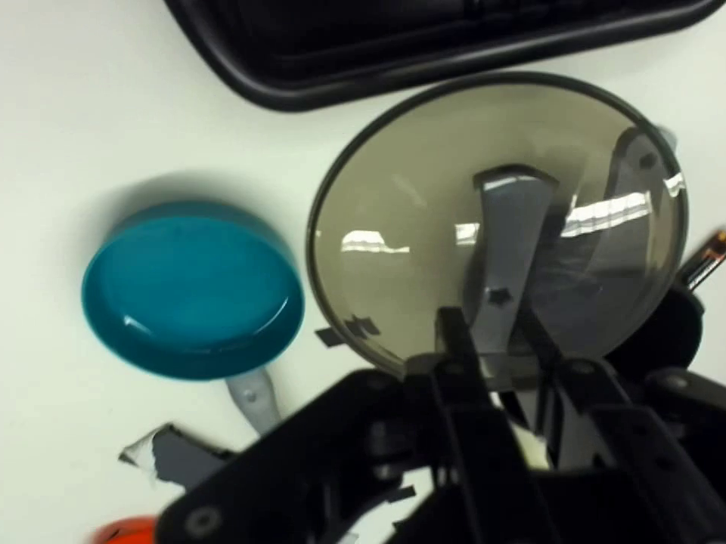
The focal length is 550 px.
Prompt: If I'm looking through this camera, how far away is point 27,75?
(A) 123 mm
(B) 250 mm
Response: (B) 250 mm

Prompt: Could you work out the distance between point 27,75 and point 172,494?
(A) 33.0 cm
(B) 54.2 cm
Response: (A) 33.0 cm

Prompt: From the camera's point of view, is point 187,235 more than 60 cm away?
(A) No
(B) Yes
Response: (A) No

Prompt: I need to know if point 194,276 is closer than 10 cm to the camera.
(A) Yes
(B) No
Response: (B) No

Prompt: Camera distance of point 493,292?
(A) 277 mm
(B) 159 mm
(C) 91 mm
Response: (B) 159 mm

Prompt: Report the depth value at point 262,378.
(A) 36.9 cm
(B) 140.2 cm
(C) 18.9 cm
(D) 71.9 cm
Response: (A) 36.9 cm

